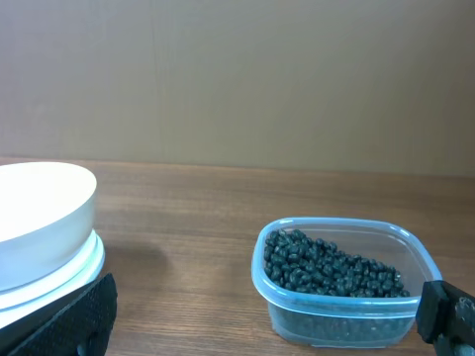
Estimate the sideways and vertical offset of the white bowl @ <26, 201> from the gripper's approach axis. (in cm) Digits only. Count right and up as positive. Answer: [-29.2, -11.0]
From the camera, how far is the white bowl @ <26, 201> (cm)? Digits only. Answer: 37.4
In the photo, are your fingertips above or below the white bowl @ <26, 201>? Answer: below
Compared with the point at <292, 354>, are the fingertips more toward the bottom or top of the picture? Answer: top
